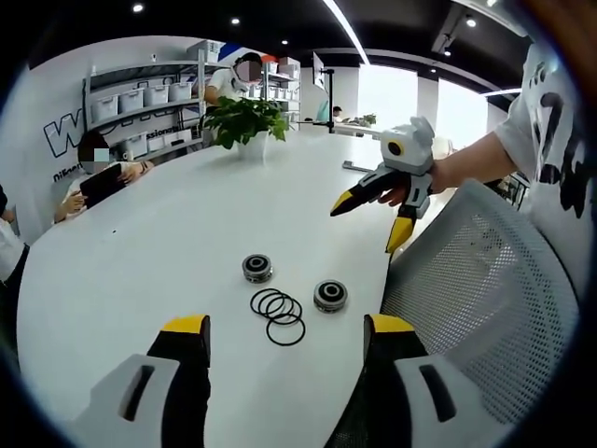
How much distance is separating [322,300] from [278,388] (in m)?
0.117

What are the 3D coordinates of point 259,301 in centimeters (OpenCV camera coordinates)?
(-4.7, 9.6, 23.9)

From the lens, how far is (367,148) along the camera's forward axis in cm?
114.6

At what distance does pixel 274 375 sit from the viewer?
15.9 cm

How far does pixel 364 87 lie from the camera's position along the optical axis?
4.136 meters

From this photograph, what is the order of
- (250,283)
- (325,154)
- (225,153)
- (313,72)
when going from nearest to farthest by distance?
1. (250,283)
2. (325,154)
3. (225,153)
4. (313,72)

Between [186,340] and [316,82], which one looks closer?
[186,340]

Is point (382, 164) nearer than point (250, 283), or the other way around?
point (250, 283)

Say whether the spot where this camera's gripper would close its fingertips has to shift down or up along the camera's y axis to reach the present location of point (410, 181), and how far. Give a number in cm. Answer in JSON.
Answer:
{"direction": "up", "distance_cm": 12.6}

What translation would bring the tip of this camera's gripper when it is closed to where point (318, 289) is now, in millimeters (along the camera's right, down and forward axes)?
(24, 19, 121)

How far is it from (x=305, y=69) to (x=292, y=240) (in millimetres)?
6012

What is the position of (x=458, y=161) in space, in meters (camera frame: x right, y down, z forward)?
(0.286, -0.117, 0.245)

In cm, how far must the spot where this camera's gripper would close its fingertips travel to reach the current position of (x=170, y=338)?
7.9

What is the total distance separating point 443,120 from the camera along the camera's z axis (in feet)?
11.529

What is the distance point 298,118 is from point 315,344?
5086 mm

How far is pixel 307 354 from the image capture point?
181mm

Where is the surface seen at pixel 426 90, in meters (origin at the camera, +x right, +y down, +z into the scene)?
(3.453, -3.631, 3.384)

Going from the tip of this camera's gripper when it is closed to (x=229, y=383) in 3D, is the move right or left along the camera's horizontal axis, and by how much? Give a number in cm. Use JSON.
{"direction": "left", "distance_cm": 7.1}

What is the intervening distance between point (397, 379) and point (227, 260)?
0.297m

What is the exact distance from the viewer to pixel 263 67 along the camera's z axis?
275.4 cm

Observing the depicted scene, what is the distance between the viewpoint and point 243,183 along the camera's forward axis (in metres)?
0.592

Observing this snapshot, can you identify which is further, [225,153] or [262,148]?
[225,153]

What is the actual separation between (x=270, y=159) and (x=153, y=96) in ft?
6.233

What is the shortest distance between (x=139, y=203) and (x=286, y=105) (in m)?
4.383

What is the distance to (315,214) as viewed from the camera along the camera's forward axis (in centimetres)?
42.9

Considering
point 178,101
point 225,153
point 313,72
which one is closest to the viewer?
point 225,153

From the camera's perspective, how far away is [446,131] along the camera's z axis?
3.583 metres
